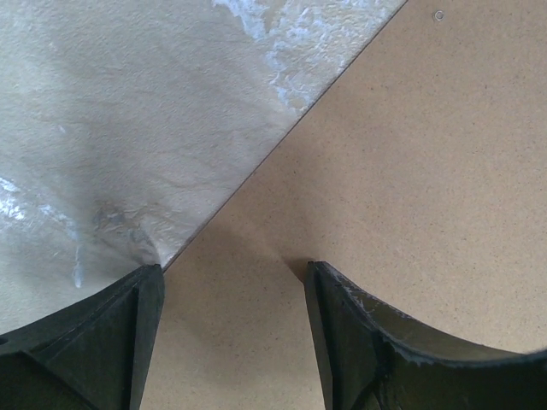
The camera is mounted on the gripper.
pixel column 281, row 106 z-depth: 6 in.
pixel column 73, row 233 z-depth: 5 in.
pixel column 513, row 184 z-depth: 8 in.
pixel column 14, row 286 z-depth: 5 in.
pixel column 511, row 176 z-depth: 8 in.
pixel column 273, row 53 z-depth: 5 in.
